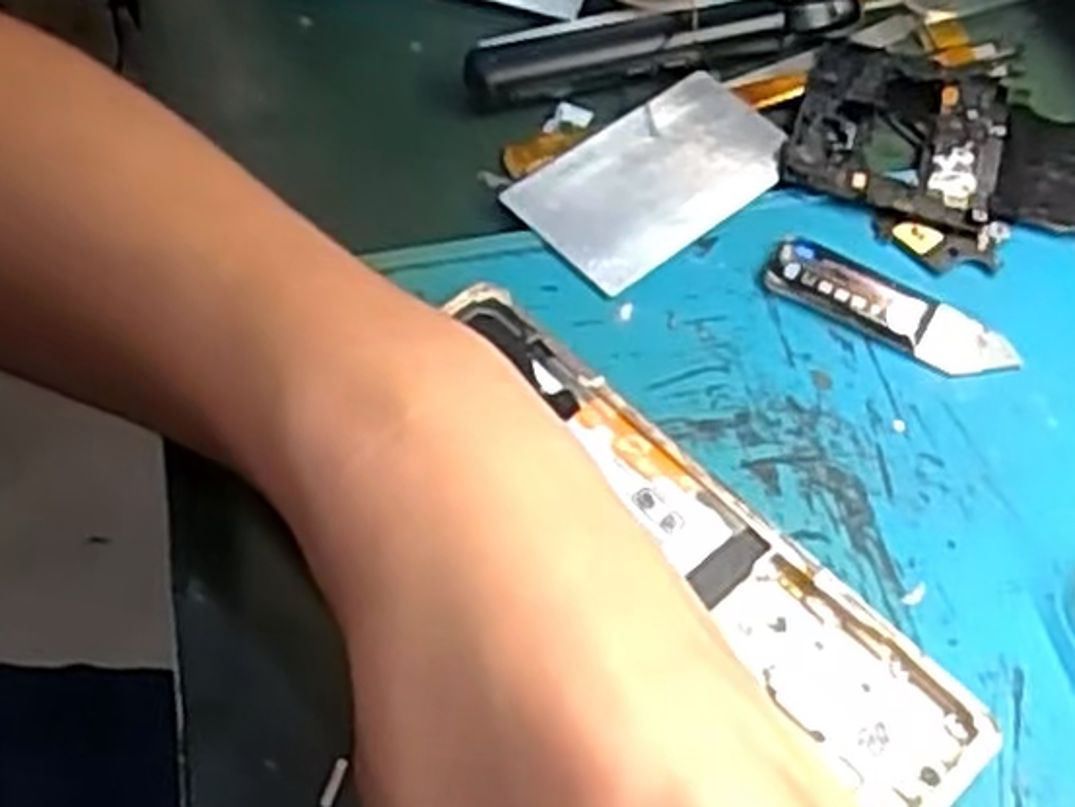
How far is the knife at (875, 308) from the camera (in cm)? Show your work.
Edges: (772, 251), (1014, 370)
True span across the view ≈ 7.1 cm
Apparent span = √((1014 − 772)² + (370 − 251)²) = 270 px
Focal length ≈ 1310 px
Distance = focal length × true span / apparent span = 1310 × 7.1 / 270 = 34.4 cm
